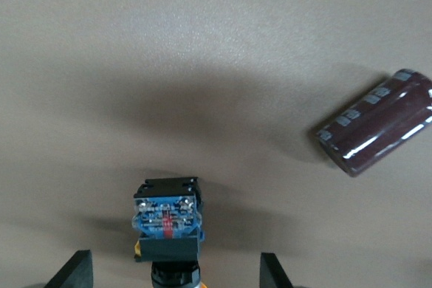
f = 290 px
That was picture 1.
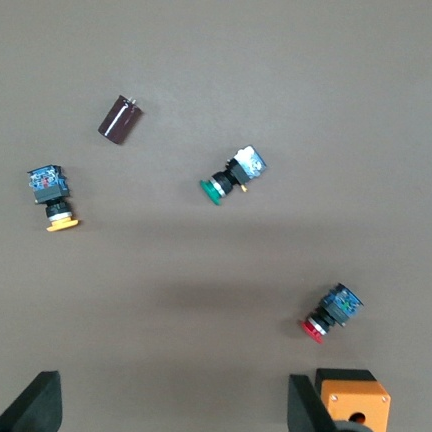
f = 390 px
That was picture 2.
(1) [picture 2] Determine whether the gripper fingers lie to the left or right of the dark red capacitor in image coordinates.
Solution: right
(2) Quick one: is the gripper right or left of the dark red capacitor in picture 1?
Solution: left
